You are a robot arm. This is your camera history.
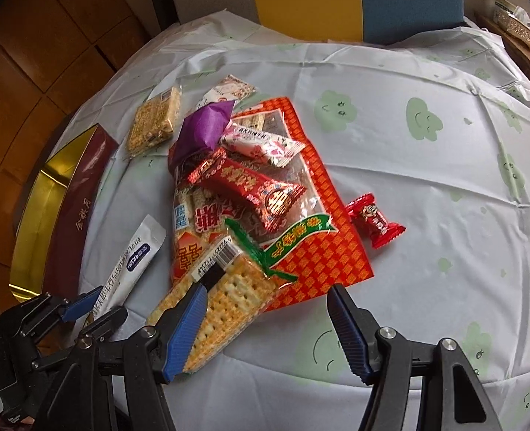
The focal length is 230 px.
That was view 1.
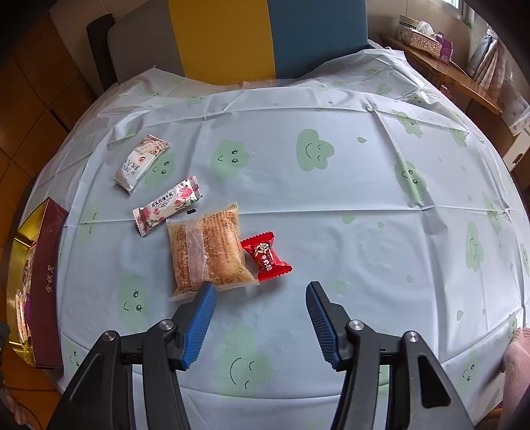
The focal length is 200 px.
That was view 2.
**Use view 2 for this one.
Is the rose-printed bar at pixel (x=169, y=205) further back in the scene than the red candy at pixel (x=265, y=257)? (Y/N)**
Y

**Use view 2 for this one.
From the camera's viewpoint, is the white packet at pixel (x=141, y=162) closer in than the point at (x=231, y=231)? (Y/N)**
N

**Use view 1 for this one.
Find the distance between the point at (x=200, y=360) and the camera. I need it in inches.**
Approximately 4.7 inches.

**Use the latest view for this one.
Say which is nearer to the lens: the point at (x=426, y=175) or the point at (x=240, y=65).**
It's the point at (x=426, y=175).

